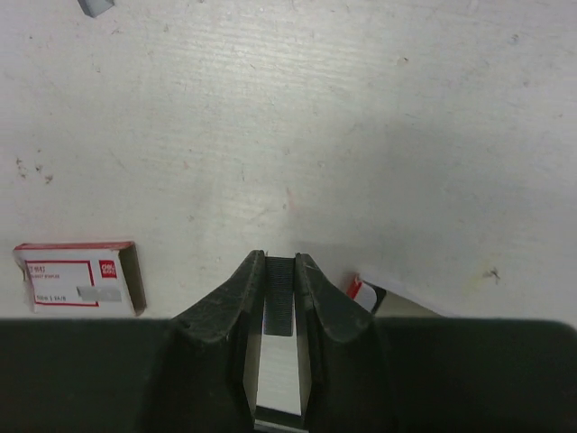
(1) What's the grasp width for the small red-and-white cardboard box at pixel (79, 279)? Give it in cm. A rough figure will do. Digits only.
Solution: 4
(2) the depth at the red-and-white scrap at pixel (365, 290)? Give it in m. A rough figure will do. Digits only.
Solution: 0.17
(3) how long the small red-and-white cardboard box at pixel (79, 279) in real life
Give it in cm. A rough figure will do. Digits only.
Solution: 7
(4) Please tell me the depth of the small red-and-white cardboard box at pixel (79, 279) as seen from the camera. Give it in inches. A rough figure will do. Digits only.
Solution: 7
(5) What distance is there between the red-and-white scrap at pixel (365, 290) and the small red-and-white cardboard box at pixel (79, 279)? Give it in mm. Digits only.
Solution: 149
